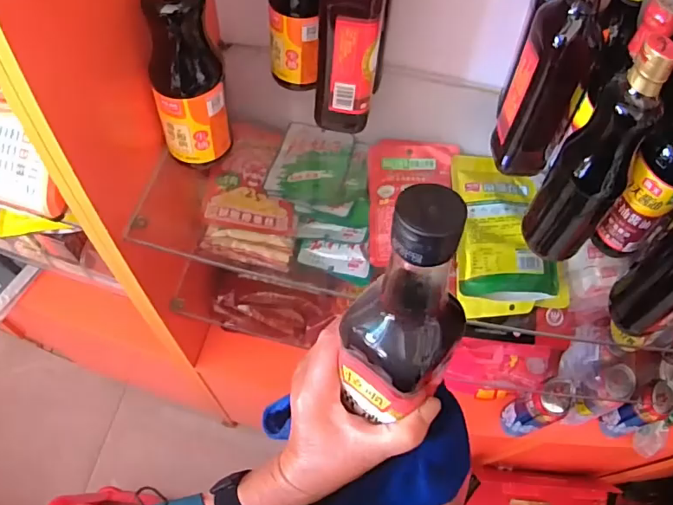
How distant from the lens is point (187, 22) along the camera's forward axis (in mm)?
382

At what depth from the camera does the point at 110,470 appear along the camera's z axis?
4.088 ft

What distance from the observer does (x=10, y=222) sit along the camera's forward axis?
57.1 centimetres

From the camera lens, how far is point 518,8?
489mm

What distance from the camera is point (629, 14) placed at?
1.355 feet

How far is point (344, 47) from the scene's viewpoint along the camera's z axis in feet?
1.47

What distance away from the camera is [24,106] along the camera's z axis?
30.1cm

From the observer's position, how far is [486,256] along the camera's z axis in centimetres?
64.3

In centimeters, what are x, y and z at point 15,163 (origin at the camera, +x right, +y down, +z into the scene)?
(-31.3, -7.8, 44.9)

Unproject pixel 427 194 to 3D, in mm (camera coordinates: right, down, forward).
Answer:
(39, -24, 223)

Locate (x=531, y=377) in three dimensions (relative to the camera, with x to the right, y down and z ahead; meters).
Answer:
(0.316, 0.210, 0.806)

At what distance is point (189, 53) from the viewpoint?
0.40 meters

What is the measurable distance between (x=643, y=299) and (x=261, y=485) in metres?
0.35

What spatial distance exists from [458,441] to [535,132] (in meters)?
0.30
